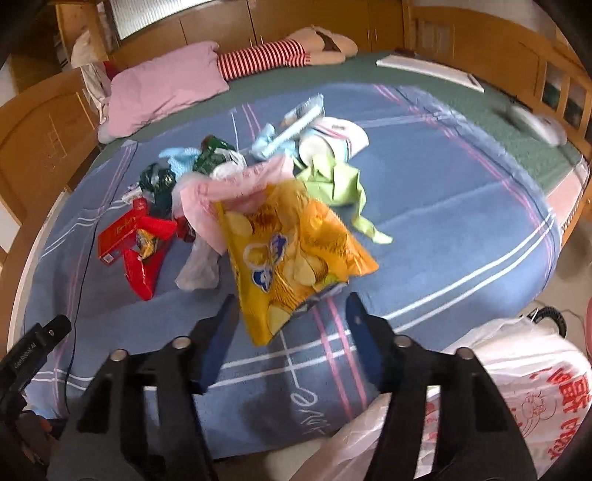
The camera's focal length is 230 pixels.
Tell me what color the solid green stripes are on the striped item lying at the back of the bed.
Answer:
The stripes on that item are red and white, not green.
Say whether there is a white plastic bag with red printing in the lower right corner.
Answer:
Yes, there is.
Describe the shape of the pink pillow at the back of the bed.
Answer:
It is roughly rectangular, with soft, rounded edges.
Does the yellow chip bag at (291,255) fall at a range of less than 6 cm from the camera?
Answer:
No.
